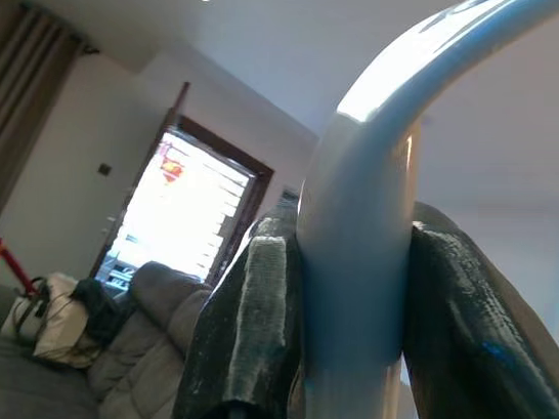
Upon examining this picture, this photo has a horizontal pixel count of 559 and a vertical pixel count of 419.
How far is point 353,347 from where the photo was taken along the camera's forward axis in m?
0.079

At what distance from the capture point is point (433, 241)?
7.0cm

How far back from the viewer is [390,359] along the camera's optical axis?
8.2 cm

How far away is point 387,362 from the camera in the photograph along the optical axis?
83mm

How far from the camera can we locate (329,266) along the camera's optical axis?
7.3 centimetres

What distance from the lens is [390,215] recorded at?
7.0 cm

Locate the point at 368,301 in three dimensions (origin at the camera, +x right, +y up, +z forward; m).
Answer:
(0.016, -0.017, 0.074)

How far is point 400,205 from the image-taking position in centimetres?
7.0

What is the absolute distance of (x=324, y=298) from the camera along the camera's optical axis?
2.97 inches

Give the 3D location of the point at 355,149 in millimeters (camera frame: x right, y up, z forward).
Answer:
(12, 10, 66)

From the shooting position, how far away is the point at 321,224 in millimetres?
72

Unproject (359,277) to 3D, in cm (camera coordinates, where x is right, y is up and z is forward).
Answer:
(1.4, -1.2, 7.2)
